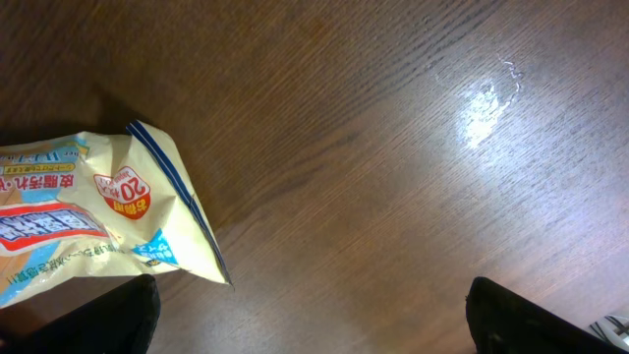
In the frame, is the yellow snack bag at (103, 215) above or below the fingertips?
above

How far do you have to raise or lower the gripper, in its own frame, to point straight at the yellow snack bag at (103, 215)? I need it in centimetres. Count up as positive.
-3.0

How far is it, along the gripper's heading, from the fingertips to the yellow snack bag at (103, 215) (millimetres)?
90

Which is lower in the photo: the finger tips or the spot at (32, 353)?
the spot at (32, 353)

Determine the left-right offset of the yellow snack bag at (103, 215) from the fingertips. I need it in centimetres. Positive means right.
-12.5

